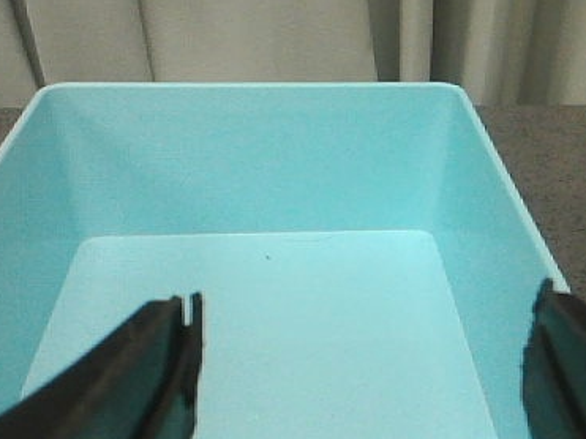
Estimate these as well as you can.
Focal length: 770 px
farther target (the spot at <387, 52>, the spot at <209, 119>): the spot at <387, 52>
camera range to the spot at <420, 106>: 44.4 centimetres
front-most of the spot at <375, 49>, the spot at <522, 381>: the spot at <522, 381>
